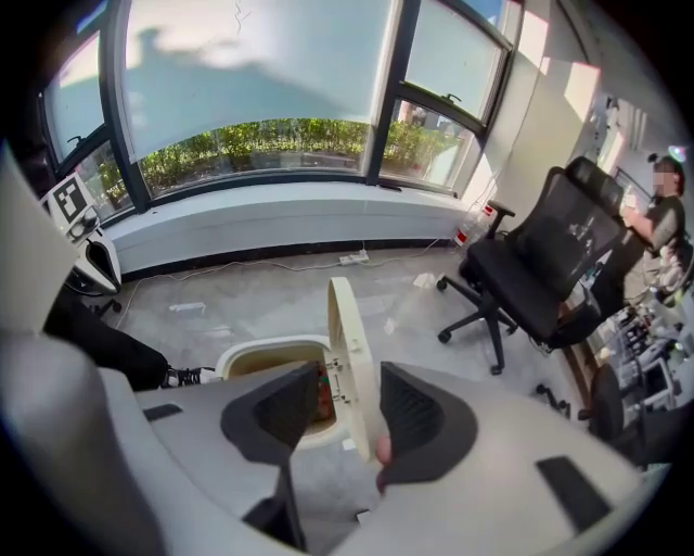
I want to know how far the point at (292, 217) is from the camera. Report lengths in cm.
82.4cm from the camera.
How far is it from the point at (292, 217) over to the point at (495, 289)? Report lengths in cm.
About 99.6cm, straight-line.
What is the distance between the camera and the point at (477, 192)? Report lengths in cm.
Estimated at 103.4cm.
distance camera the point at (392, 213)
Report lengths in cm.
Close to 95.5cm.
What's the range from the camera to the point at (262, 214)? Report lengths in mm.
It's roughly 760mm from the lens.
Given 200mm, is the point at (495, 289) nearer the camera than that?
No
